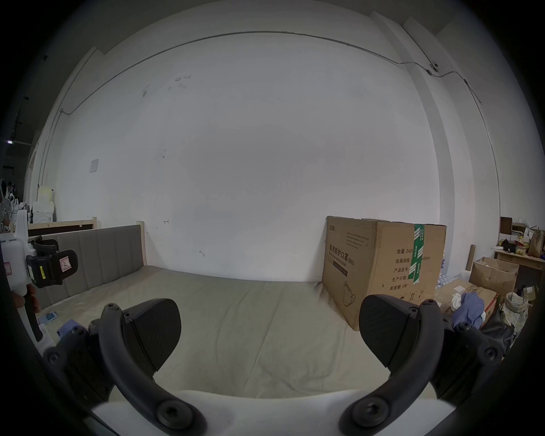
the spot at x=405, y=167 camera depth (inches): 44.0
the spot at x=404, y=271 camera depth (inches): 20.7
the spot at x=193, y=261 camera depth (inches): 44.8
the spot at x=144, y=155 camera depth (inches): 43.2
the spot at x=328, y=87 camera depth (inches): 42.8
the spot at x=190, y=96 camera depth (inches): 42.6
